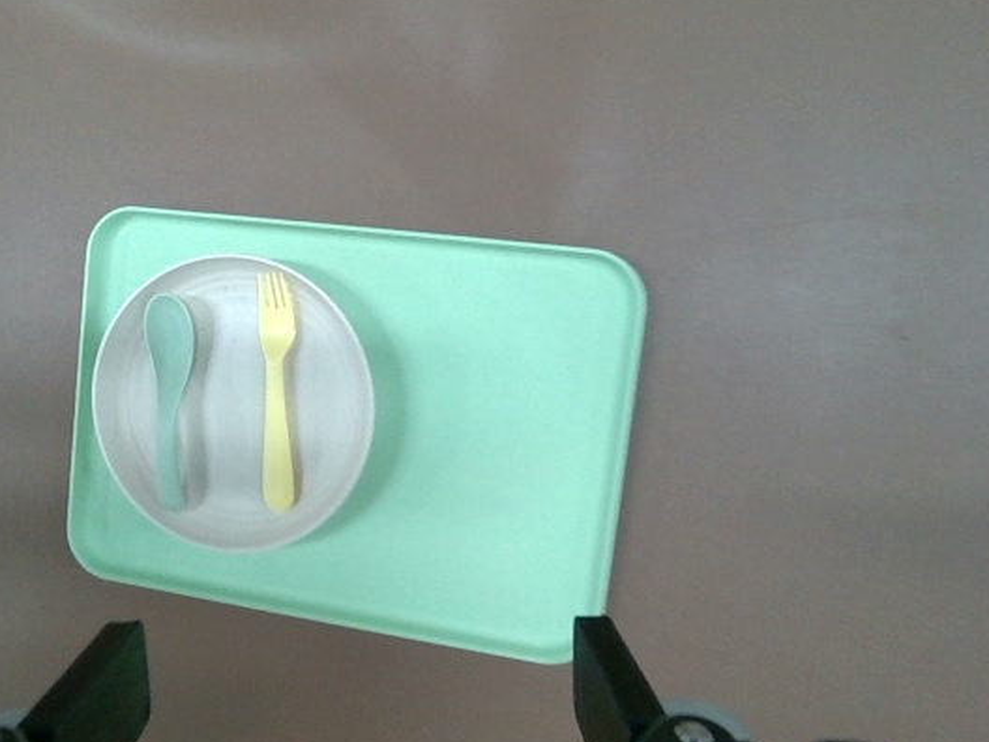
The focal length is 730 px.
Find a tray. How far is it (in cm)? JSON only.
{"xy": [472, 533], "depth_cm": 47.6}
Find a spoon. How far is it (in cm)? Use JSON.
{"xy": [169, 325], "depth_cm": 48.8}
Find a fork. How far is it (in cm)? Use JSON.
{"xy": [278, 315], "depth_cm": 48.4}
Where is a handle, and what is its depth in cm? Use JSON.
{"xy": [278, 443], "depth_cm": 49.1}
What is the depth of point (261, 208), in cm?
49.3
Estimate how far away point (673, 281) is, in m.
0.447
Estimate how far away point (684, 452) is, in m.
0.452
